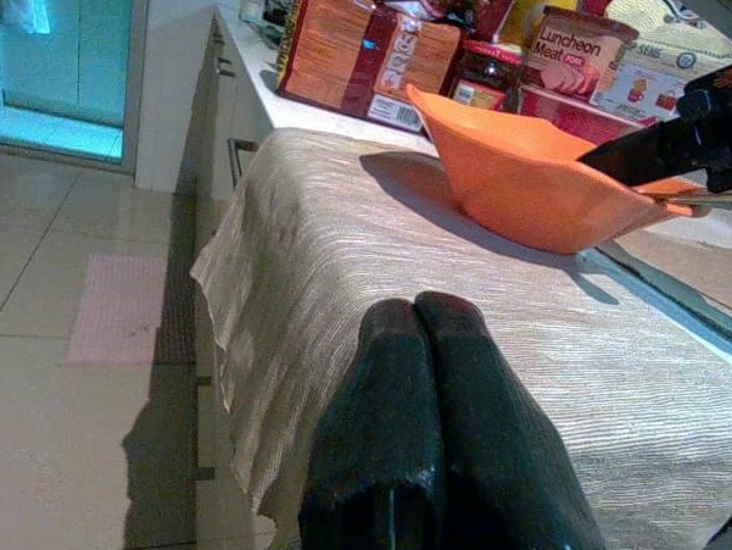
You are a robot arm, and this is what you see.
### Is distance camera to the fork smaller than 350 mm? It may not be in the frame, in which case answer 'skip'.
skip

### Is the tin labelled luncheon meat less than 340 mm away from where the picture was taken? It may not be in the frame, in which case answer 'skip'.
No

